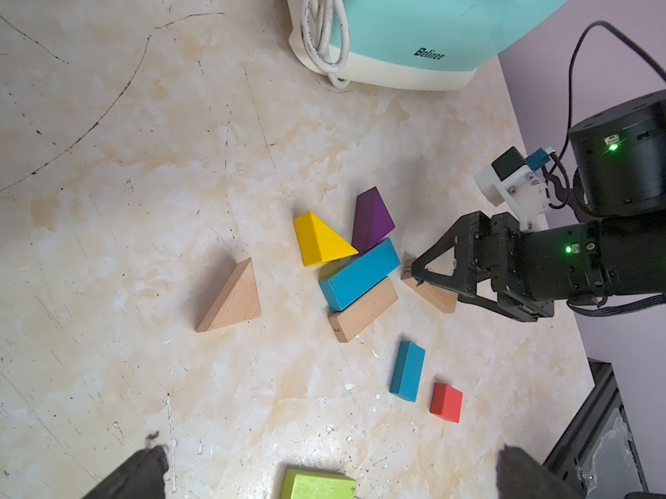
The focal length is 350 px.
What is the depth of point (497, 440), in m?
0.431
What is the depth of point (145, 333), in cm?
23.6
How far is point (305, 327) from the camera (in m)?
0.304
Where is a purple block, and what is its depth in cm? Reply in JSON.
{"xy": [375, 224], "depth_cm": 33.3}
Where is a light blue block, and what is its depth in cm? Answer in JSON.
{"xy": [371, 265], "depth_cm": 33.5}
